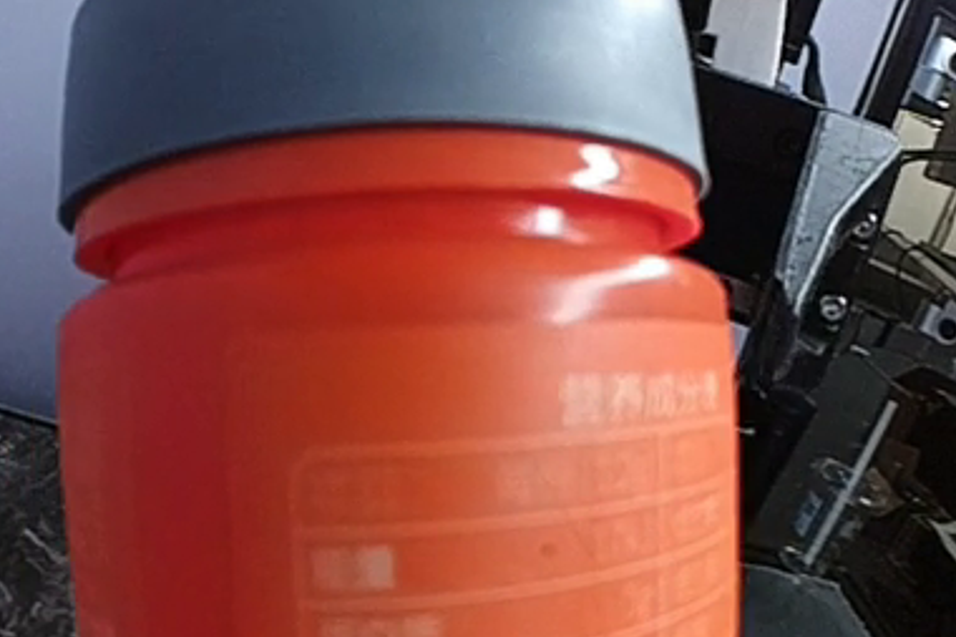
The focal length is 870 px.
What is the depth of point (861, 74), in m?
0.692
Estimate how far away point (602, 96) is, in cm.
5.6
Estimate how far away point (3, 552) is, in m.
0.558
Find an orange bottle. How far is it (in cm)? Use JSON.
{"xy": [396, 391], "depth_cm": 4.9}
